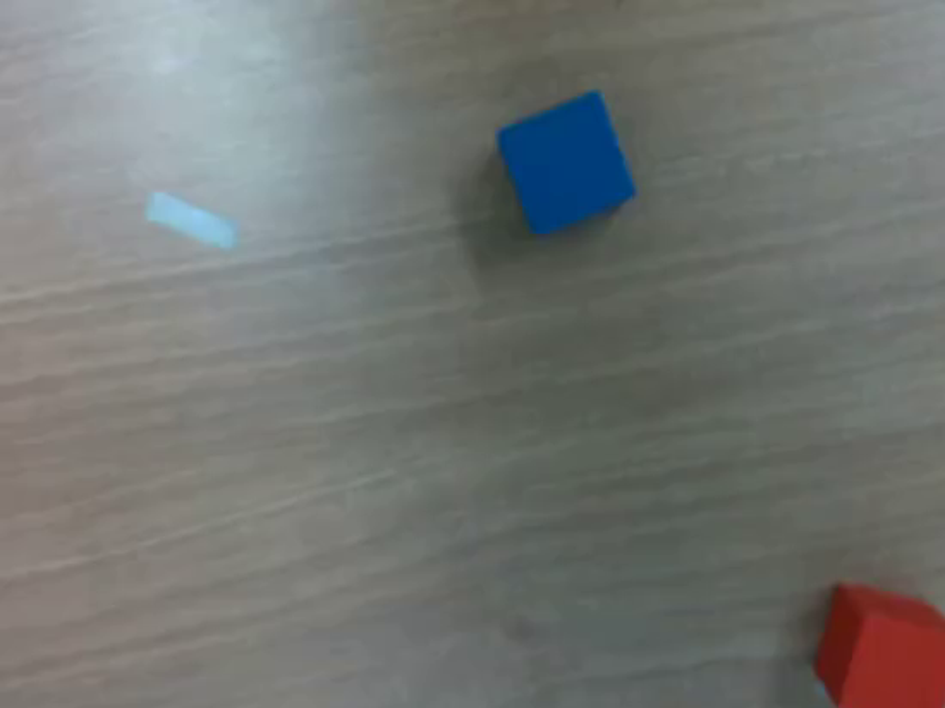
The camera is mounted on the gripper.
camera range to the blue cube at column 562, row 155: 0.241 metres.
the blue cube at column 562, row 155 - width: 0.025 metres.
